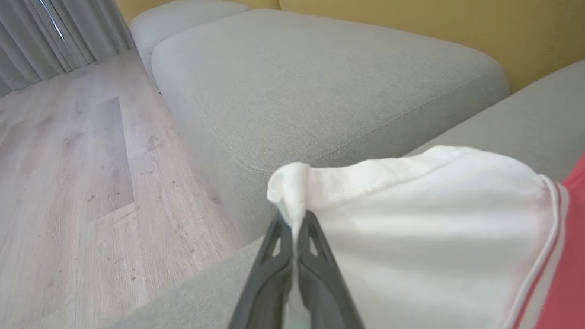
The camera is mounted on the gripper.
1. Need to know the nearer one: point (512, 89) or point (469, 82).
point (469, 82)
2. How far from the camera would you say point (179, 261) is? (Unit: metres)
0.732m
3. Can you tell how far point (504, 57) is from the camera? (Unit: metres)
0.598m
4. Compared with point (178, 275), is point (332, 61) closer to the camera? Answer yes or no.
yes
5. Give an estimate of the distance between point (469, 82) and point (179, 261). (Unit: metres)
0.755m
6. How far from the camera would you say point (567, 202) is? (Unit: metres)
0.191m
7. Straight-line distance, point (332, 61) to point (512, 89)? (Unit: metres)
0.383m
